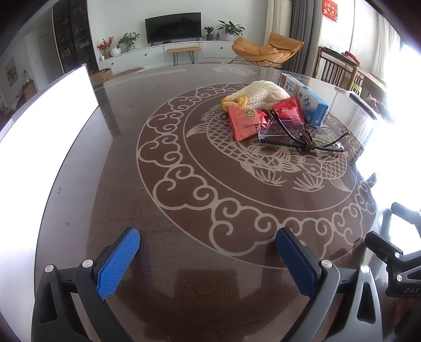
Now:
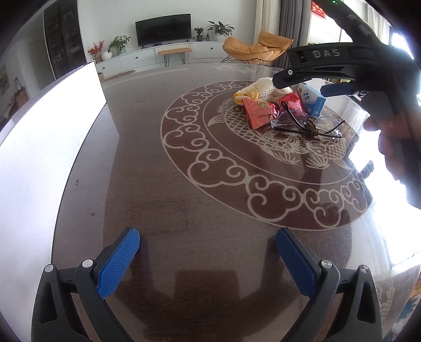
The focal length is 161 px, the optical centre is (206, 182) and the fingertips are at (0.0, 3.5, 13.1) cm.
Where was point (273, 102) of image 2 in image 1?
[264, 109]
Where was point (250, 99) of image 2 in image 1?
[237, 106]
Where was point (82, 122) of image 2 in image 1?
[70, 128]
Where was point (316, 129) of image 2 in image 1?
[312, 142]
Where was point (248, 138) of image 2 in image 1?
[228, 152]
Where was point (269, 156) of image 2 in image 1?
[248, 175]
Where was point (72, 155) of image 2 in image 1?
[58, 163]
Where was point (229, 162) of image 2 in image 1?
[199, 181]
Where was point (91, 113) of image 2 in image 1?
[80, 118]
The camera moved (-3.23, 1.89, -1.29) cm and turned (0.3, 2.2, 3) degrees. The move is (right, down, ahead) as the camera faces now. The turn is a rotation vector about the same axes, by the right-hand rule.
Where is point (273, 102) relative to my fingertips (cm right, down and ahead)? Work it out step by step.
In image 1: (264, 109)
Lens distortion: too large to triangulate
Depth by eye ~ 17.8 cm
Right of the camera ~ 8.8 cm
Down from the camera ~ -10.4 cm
From the fingertips = (right, down, depth) - fingertips = (8.8, -10.4, 17.8) - (0.0, 3.5, 13.1) = (8.8, -13.9, 4.7) cm
Between the fingers? no
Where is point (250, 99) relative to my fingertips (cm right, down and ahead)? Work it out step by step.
In image 1: (237, 106)
Lens distortion: too large to triangulate
Depth by eye ~ 17.5 cm
Right of the camera ~ 5.5 cm
Down from the camera ~ -10.2 cm
From the fingertips = (right, down, depth) - fingertips = (5.5, -10.2, 17.5) - (0.0, 3.5, 13.1) = (5.5, -13.7, 4.4) cm
Between the fingers? no
